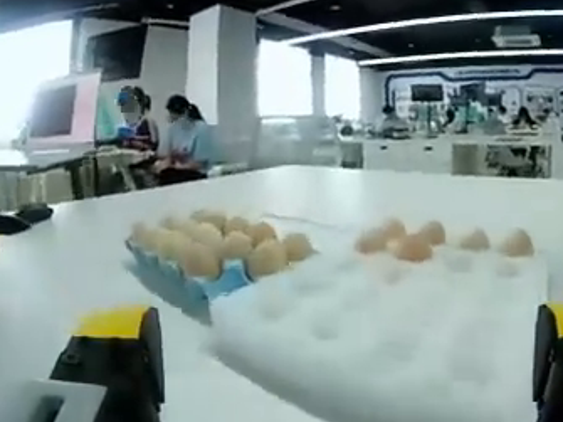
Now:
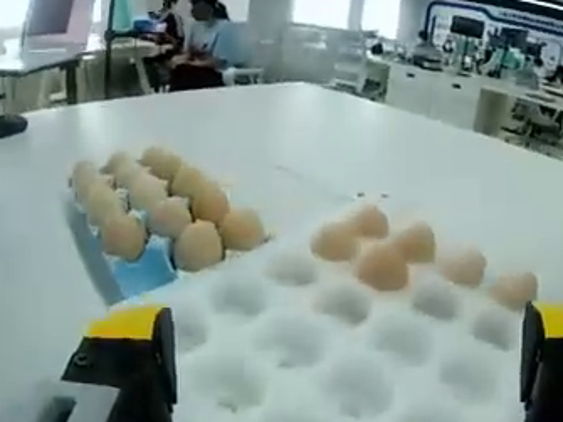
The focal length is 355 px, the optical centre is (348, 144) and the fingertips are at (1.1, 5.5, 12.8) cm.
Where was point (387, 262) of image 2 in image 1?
[416, 245]
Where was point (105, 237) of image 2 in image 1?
[186, 267]
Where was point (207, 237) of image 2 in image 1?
[272, 252]
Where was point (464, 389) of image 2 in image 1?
[493, 303]
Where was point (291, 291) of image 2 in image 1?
[348, 273]
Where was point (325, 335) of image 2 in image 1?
[379, 293]
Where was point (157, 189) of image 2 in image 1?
[214, 233]
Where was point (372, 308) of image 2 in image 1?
[410, 273]
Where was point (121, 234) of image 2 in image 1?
[202, 261]
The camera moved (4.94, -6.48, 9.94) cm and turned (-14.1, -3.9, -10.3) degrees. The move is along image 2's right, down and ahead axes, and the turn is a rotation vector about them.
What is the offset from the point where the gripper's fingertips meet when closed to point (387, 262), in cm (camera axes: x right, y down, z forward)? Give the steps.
In image 1: (416, 245)
Lens distortion: small
With the camera's turn undone = (416, 245) rotated by (14.1, 3.9, 10.3) degrees = (427, 168)
Disparity in y = 168 - 262 = -94 px
Pixels from centre = 168 - 144 = 24 px
Depth = (focal length · move down - pixels from centre · move ahead) / disparity = (355 · (-6.48) - 24 · 9.94) / (-94) = (-2300.4 - 238.56) / (-94) = -2538.96 / (-94) = 27.0 cm
Right of the camera ≈ 3.1 cm
Down from the camera ≈ 9.3 cm
Offset = (right, down, depth) - fingertips = (3.1, 9.3, 27.0) - (1.1, 5.5, 12.8) = (2.0, 3.8, 14.2) cm
Would closing now pinch that exact spot? no
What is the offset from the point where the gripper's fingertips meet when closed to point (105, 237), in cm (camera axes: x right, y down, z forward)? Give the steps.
In image 1: (186, 267)
Lens distortion: too large to triangulate
Estimated depth ≈ 23.4 cm
Right of the camera ≈ -19.9 cm
Down from the camera ≈ 7.6 cm
Offset = (right, down, depth) - fingertips = (-19.9, 7.6, 23.4) - (1.1, 5.5, 12.8) = (-21.0, 2.1, 10.6) cm
Would closing now pinch that exact spot? no
